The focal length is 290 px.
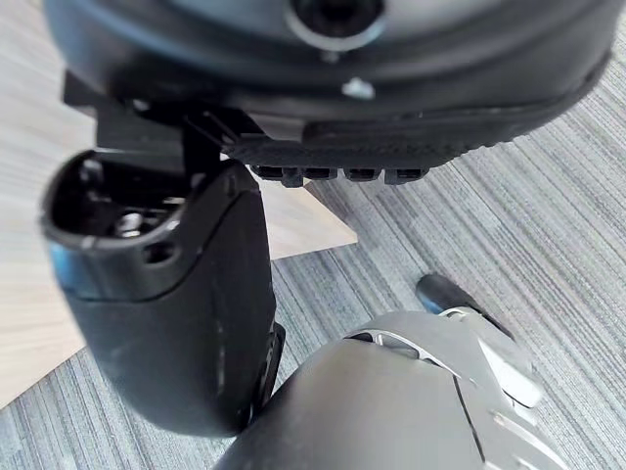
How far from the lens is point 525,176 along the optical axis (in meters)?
0.57

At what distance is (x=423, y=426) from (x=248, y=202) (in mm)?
66

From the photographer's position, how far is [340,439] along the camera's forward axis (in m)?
0.07

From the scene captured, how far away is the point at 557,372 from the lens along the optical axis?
0.51 m

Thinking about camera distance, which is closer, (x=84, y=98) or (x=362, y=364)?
(x=84, y=98)

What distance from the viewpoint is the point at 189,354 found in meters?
0.06

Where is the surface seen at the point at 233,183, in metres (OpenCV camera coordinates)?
(-0.020, -0.013, 0.069)

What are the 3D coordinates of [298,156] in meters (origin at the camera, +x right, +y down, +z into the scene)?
(-0.005, -0.022, 0.078)

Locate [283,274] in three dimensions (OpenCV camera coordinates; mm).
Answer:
(-82, 78, 665)

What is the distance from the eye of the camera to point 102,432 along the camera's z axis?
2.387ft

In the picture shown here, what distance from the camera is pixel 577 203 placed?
54.1 centimetres

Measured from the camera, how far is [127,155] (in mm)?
54

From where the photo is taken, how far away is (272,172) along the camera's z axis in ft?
0.32

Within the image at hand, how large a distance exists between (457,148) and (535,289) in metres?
0.61

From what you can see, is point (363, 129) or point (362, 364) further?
point (362, 364)

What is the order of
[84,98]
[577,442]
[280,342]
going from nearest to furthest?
1. [84,98]
2. [280,342]
3. [577,442]

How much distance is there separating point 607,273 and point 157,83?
2.355ft

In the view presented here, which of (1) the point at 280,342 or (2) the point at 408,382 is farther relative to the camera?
(1) the point at 280,342

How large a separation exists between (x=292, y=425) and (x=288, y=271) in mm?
595

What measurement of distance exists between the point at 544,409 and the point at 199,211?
686mm

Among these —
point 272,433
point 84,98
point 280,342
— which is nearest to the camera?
point 84,98

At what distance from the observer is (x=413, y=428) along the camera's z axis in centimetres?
6.3

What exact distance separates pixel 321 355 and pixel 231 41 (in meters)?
0.08
